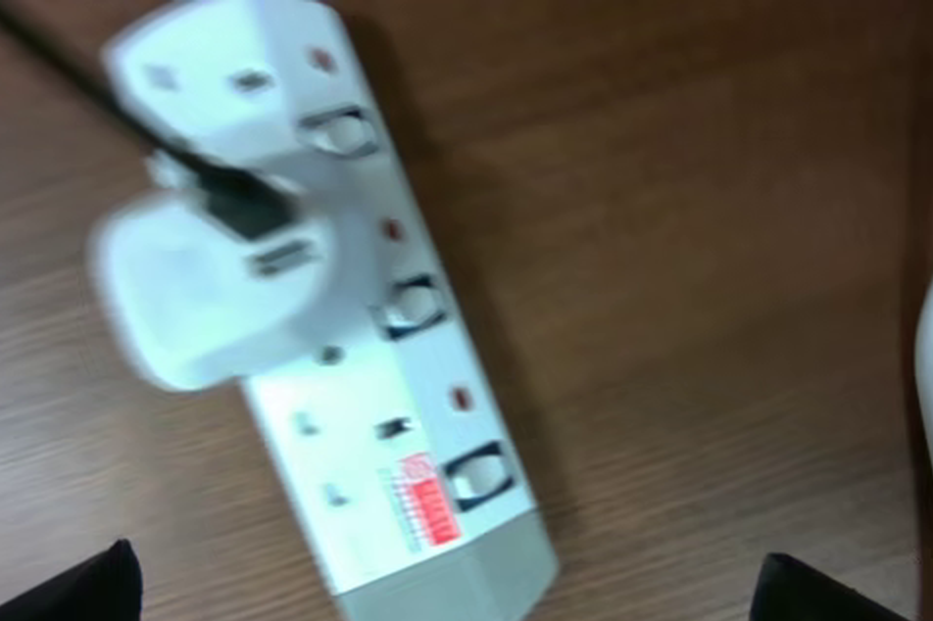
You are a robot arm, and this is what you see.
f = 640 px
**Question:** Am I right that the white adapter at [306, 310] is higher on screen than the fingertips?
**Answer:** Yes.

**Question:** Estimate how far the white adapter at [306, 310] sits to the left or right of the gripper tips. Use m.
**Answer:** I'd say 0.034 meters left.

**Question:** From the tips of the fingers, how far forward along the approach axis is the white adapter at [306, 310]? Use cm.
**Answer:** 7.1 centimeters in the pointing direction.

